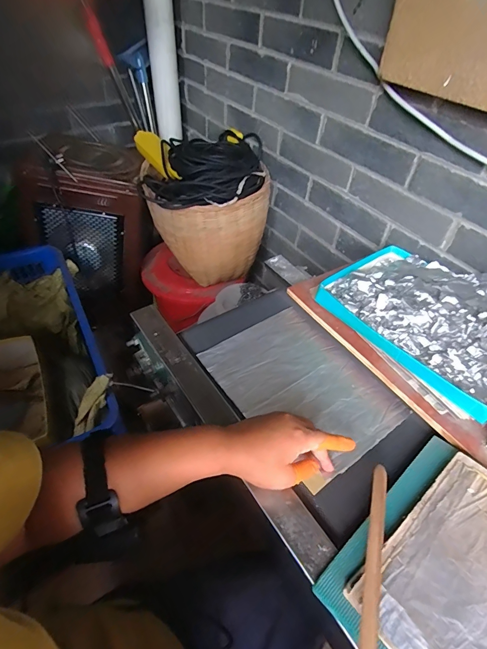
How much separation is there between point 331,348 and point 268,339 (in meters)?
0.102

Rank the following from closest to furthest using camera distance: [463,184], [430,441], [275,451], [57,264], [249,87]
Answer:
[275,451] → [430,441] → [463,184] → [249,87] → [57,264]

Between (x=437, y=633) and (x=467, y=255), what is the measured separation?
53.7 cm

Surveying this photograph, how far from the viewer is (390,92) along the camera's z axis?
1.976 ft

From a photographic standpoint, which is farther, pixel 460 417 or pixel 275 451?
pixel 460 417

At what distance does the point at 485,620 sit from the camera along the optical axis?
0.949 ft

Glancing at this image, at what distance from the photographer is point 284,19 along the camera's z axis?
746mm

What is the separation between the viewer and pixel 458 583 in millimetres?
310

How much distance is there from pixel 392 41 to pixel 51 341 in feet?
3.743

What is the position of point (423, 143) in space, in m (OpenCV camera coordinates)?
(0.307, -0.309, 0.600)

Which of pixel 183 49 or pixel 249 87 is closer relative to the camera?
pixel 249 87

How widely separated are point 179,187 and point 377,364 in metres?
0.592

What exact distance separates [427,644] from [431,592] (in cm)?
3.8

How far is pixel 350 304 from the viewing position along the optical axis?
565 mm

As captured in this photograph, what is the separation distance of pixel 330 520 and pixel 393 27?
694mm

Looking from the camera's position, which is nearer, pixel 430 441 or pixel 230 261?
pixel 430 441

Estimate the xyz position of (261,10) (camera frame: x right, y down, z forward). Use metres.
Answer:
(0.040, -0.710, 0.795)

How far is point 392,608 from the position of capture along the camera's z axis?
0.978 ft

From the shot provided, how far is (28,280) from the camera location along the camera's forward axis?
1005mm

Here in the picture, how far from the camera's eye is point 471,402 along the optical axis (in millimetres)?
447

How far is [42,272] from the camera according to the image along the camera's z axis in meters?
1.012

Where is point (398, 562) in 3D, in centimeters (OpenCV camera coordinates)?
(14.3, 21.9, 32.4)

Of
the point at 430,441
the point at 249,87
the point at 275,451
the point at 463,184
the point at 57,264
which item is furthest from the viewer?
the point at 57,264
